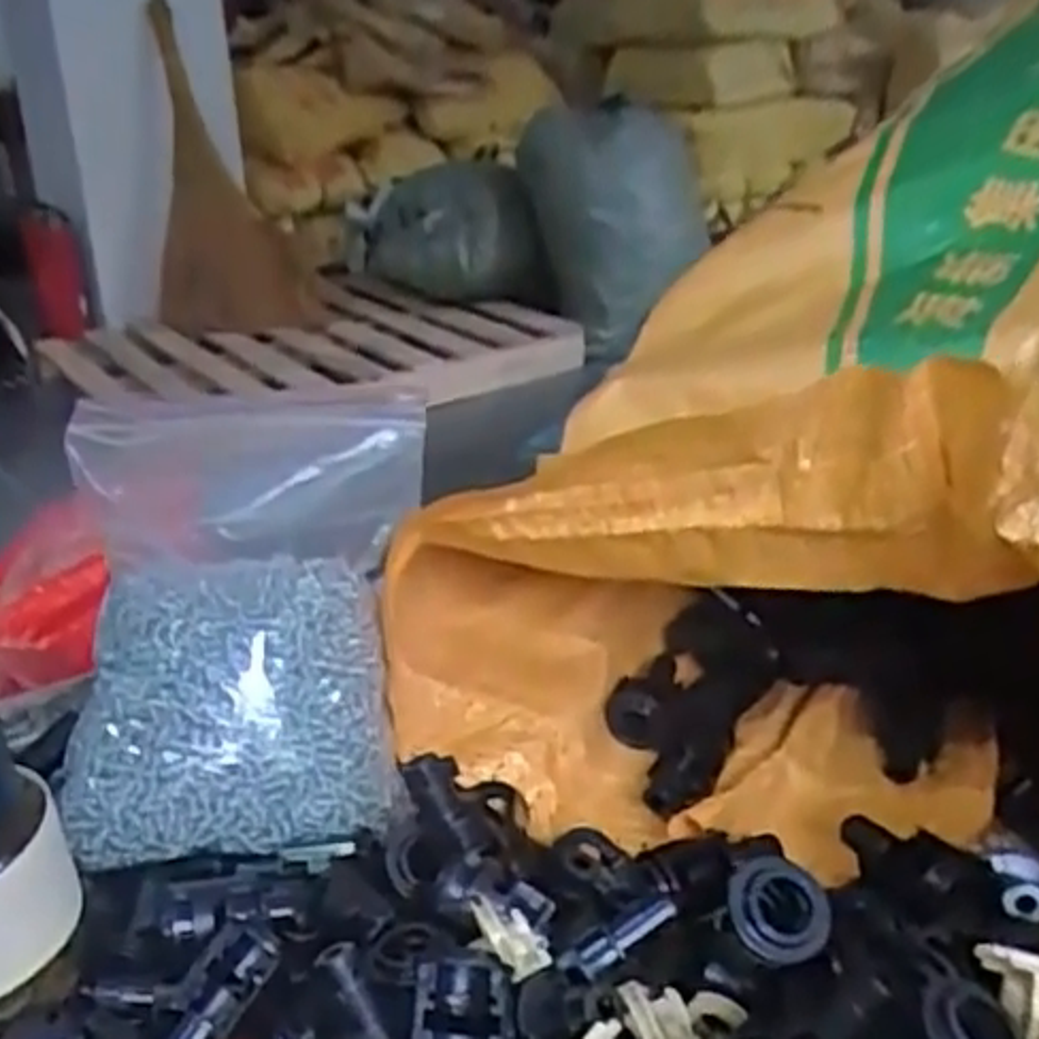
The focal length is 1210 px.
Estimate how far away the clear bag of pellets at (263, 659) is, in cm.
47.4
